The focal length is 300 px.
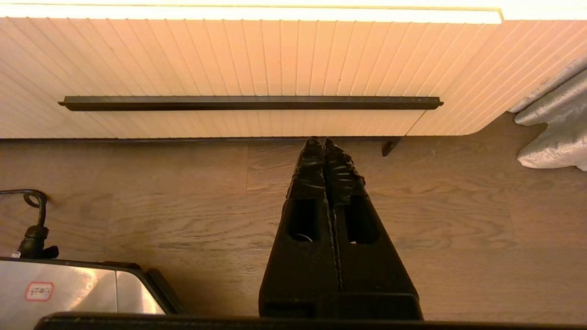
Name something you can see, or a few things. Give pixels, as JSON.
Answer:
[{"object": "drawer", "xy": [256, 69]}, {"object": "floor", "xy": [459, 220]}]

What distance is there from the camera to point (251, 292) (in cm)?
61.5
